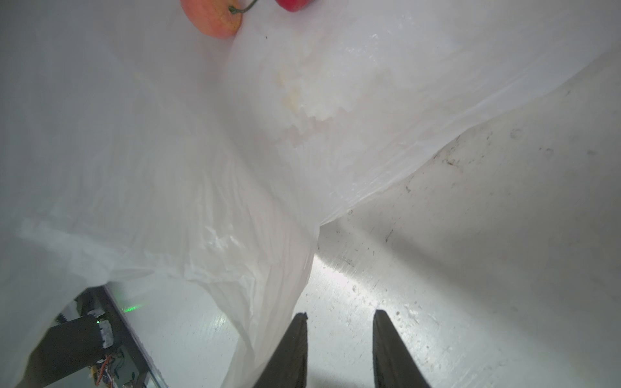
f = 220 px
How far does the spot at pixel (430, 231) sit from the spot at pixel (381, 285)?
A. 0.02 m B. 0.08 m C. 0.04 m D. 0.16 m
C.
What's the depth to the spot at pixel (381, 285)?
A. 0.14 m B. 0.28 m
A.
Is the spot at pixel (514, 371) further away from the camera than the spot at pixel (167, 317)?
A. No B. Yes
A.
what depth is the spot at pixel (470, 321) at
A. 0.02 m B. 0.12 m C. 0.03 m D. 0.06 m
B.
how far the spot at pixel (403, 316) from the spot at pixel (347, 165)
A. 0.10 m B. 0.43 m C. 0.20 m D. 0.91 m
A.
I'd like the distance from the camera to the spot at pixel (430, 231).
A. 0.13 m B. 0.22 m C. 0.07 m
A.
